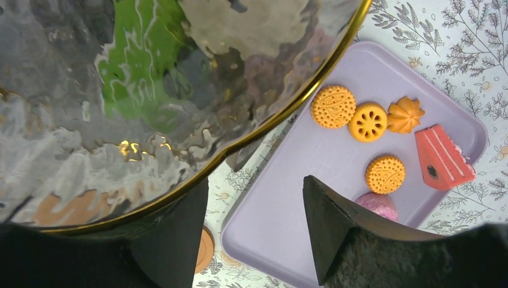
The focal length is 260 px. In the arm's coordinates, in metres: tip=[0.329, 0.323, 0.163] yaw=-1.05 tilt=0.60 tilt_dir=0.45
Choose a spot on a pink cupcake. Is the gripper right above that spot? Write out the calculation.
Pink cupcake: pixel (376, 202)
Where the gripper would land: (249, 125)
Gap right in the image ~ 0.152 m
Gap up in the image ~ -0.093 m
Image right, in the arm's axes = (cos(yaw), sin(yaw)) = (cos(-1.05), sin(-1.05)) = (0.498, -0.867)
Image up, in the arm's axes = (-sin(yaw), cos(yaw)) = (0.867, 0.498)
Move = gap right * image right + gap up * image up = 0.152 * (0.498, -0.867) + (-0.093) * (0.867, 0.498) = (-0.005, -0.178) m
Target = tip + move = (0.329, 0.323) + (-0.005, -0.178) = (0.324, 0.145) m
Distance to move = sqrt((-0.005)**2 + (-0.178)**2) = 0.178 m
Lined up (within 0.02 m)? 0.178 >= 0.02, so no
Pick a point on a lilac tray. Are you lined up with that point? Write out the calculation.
Lilac tray: pixel (265, 239)
Where the gripper would land: (249, 125)
Gap right in the image ~ 0.018 m
Gap up in the image ~ -0.155 m
Image right, in the arm's axes = (cos(yaw), sin(yaw)) = (cos(-1.05), sin(-1.05)) = (0.498, -0.867)
Image up, in the arm's axes = (-sin(yaw), cos(yaw)) = (0.867, 0.498)
Move = gap right * image right + gap up * image up = 0.018 * (0.498, -0.867) + (-0.155) * (0.867, 0.498) = (-0.125, -0.093) m
Target = tip + move = (0.329, 0.323) + (-0.125, -0.093) = (0.204, 0.230) m
Distance to move = sqrt((-0.125)**2 + (-0.093)**2) = 0.156 m
Lined up (within 0.02 m)? 0.156 >= 0.02, so no
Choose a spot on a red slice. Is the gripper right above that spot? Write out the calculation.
Red slice: pixel (447, 172)
Where the gripper would land: (249, 125)
Gap right in the image ~ 0.220 m
Gap up in the image ~ -0.049 m
Image right, in the arm's axes = (cos(yaw), sin(yaw)) = (cos(-1.05), sin(-1.05)) = (0.498, -0.867)
Image up, in the arm's axes = (-sin(yaw), cos(yaw)) = (0.867, 0.498)
Move = gap right * image right + gap up * image up = 0.220 * (0.498, -0.867) + (-0.049) * (0.867, 0.498) = (0.067, -0.215) m
Target = tip + move = (0.329, 0.323) + (0.067, -0.215) = (0.396, 0.108) m
Distance to move = sqrt(0.067**2 + (-0.215)**2) = 0.225 m
Lined up (within 0.02 m)? 0.225 >= 0.02, so no
